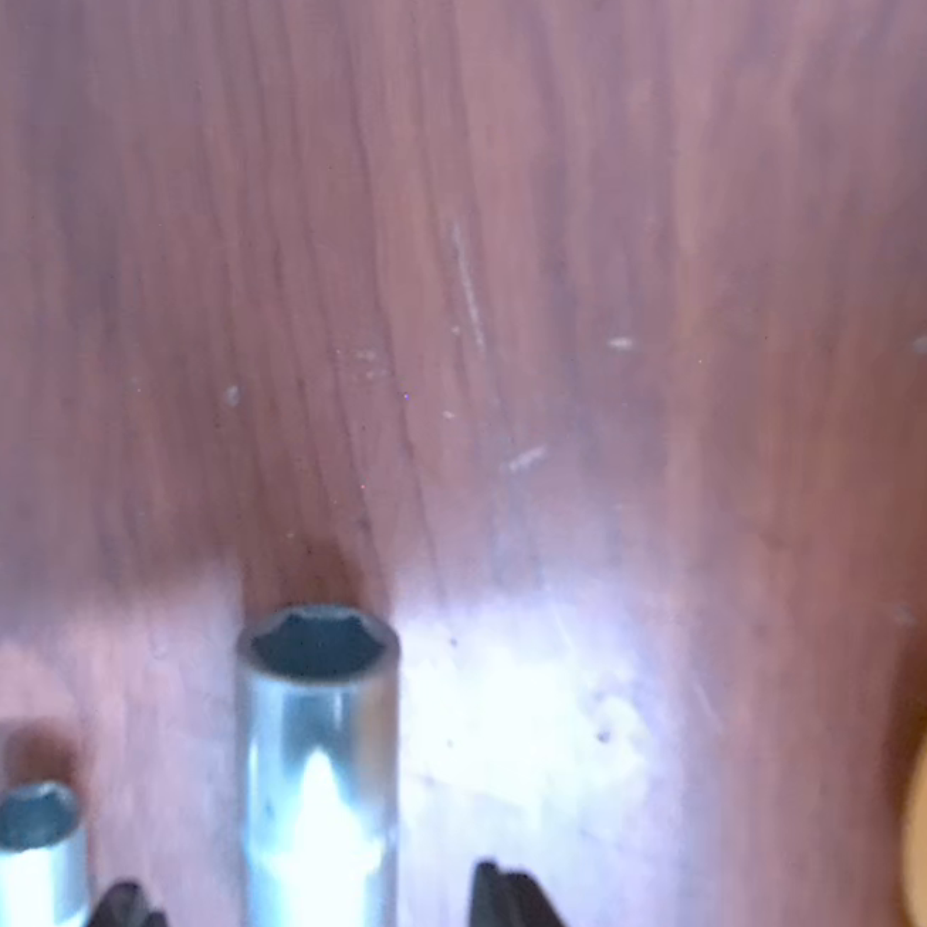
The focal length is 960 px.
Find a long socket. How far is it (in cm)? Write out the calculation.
Position in the image: (318, 816)
Opposite edges: (242, 829), (398, 830)
Span in the image = √((398 - 242)² + (830 - 829)²) = 156 px
Physical span ≈ 1.9 cm
Depth = focal length × physical span / span in the image = 960 × 1.9 / 156 = 11.7 cm
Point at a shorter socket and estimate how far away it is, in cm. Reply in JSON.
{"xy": [30, 887], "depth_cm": 11.8}
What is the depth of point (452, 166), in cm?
11.2
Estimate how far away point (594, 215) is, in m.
0.11
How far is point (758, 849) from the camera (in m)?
0.13
